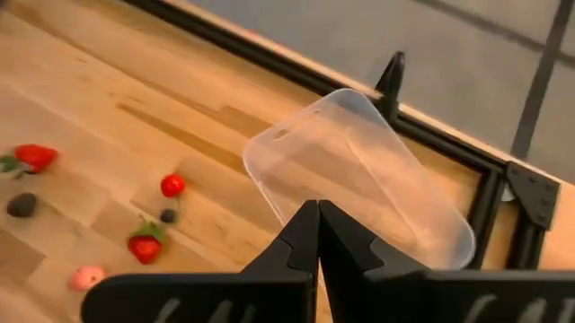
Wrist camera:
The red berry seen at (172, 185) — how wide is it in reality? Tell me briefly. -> I'd put it at 1.1 inches.
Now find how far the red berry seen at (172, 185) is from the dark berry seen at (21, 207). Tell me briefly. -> Somewhere around 6.2 inches.
